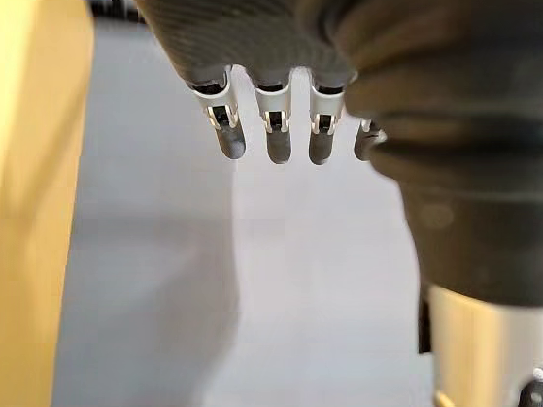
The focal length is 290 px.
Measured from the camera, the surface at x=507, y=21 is 0.041 m away.
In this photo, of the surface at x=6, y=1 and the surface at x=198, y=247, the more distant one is the surface at x=198, y=247.
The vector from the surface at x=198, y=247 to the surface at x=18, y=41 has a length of 0.464 m.
